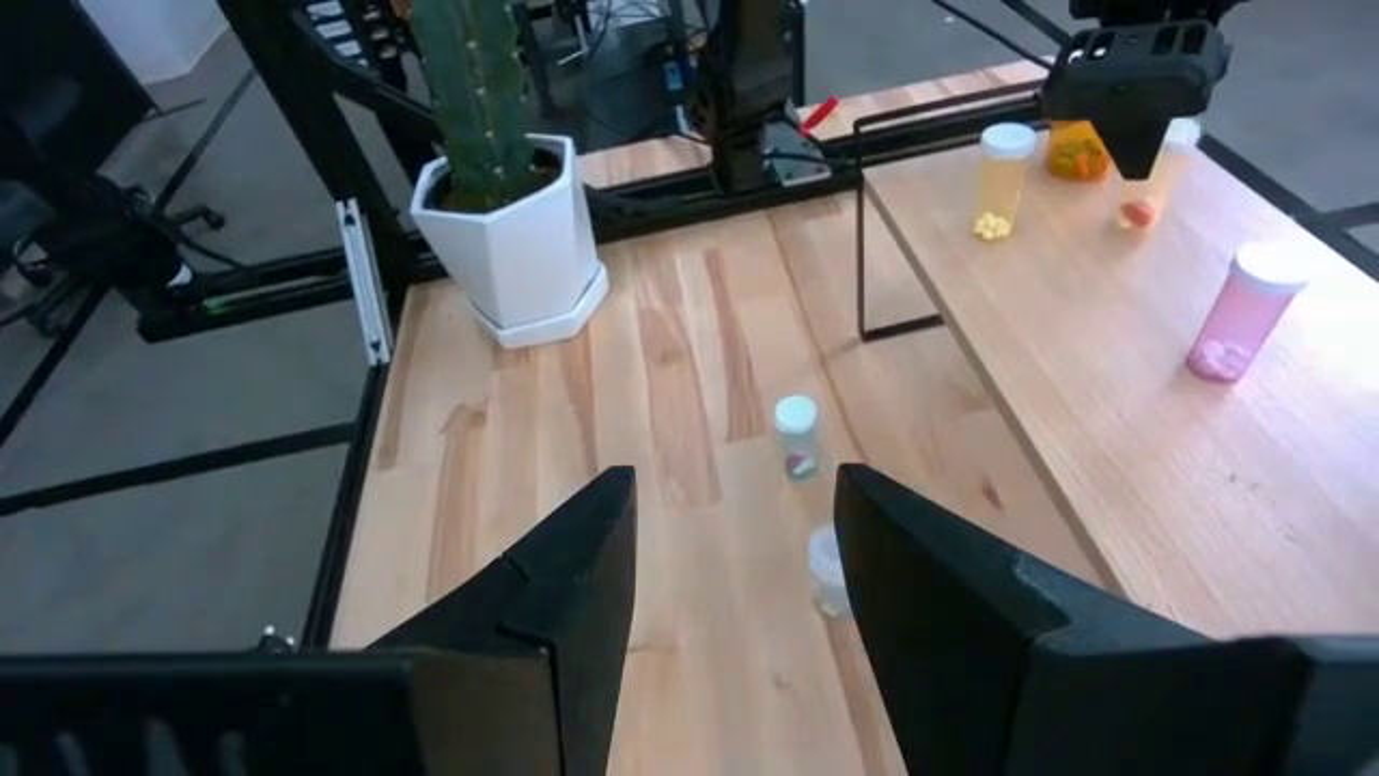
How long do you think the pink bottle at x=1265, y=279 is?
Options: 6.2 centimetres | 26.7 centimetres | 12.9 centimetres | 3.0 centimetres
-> 6.2 centimetres
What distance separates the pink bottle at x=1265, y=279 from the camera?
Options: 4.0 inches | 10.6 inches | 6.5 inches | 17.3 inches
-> 10.6 inches
